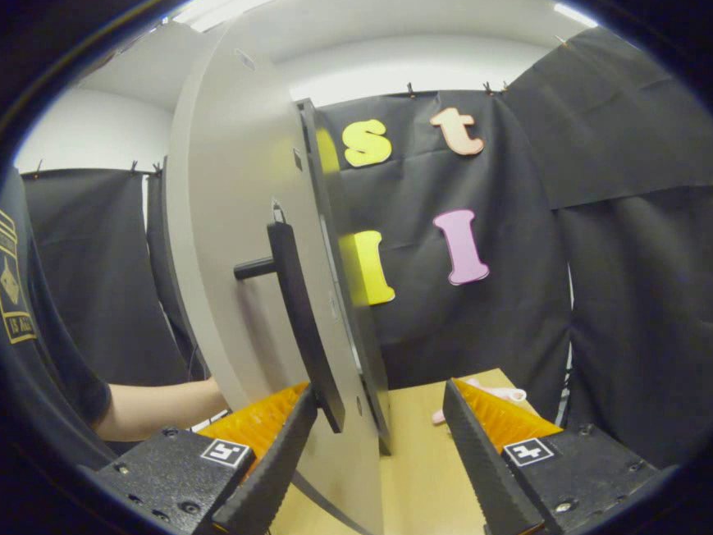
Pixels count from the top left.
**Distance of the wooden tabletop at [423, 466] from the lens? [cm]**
44 cm

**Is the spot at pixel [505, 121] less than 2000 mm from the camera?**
Yes

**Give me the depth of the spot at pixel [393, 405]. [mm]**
734 mm

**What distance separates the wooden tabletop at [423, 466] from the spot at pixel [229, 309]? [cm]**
64 cm

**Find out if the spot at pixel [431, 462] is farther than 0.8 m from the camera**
No

